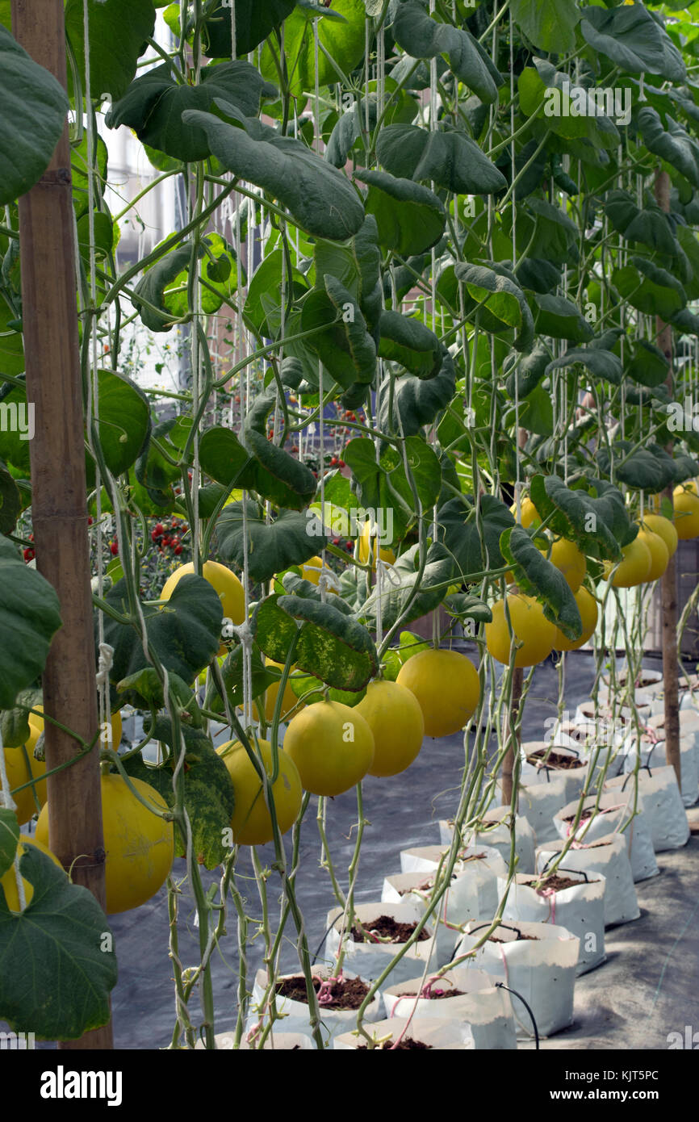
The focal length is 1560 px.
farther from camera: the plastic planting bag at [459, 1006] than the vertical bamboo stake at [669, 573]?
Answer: no
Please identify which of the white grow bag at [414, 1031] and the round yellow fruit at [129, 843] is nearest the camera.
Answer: the round yellow fruit
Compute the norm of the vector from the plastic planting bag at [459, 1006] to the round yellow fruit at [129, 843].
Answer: 4.2 ft
